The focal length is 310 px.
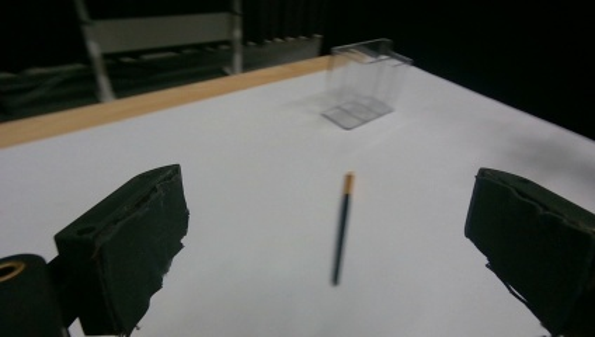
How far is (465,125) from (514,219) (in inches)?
19.56

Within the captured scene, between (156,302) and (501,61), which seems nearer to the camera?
(156,302)

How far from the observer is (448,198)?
360 mm

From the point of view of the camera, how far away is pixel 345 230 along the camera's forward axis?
302mm

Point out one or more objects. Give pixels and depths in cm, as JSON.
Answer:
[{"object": "pencil", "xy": [341, 228], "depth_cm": 29.6}, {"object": "organiser", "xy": [364, 80], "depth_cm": 40.5}]

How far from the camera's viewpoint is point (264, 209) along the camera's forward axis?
0.311 metres

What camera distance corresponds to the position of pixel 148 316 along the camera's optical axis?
0.713 feet

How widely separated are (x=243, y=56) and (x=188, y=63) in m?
0.415

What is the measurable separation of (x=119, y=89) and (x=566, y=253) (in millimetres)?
2002

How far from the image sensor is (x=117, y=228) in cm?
6.1

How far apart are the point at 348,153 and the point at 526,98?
1.190 meters

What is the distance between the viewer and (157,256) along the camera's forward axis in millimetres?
75

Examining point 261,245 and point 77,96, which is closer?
point 261,245

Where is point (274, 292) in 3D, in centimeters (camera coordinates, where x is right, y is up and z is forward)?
(-1.9, -9.9, 24.4)

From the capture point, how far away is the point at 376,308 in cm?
24.4

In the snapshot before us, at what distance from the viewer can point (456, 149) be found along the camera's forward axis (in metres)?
0.448

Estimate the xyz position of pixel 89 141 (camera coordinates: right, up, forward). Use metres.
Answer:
(-0.248, 0.033, 0.360)

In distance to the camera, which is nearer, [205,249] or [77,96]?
[205,249]
